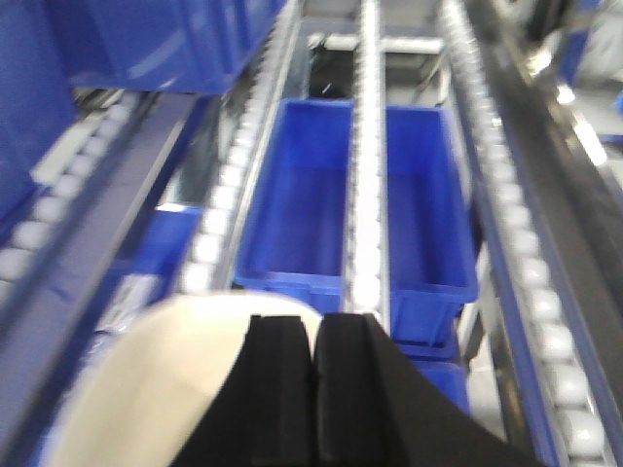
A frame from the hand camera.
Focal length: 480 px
<question>Tell me the distance between pixel [556, 324] and the empty blue crate at [321, 213]. (in centimetres) Format: JSON</question>
<answer>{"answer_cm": 61.0}</answer>
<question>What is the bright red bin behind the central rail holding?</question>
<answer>The bin is blue, not red, and appears empty.</answer>
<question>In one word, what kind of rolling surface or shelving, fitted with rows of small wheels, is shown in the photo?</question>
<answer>Rack</answer>
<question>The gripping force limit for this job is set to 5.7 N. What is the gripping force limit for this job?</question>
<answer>The gripping force limit for this job is 5.7 N.</answer>
<question>Which one is farther, camera-wise: pixel [207, 62] or the empty blue crate at [321, 213]? Format: JSON</question>
<answer>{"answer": "empty blue crate at [321, 213]"}</answer>
<question>Please report the distance between the lens and pixel [506, 324]. (in centimetres) Format: JSON</question>
<answer>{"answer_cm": 42.6}</answer>
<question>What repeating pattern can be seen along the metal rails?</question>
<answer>The rails carry evenly spaced rows of small, pale rollers.</answer>
<question>Need to know how much deeper pixel [137, 45] is than pixel [385, 257]. (in centimetres) Format: JSON</question>
<answer>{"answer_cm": 11.0}</answer>
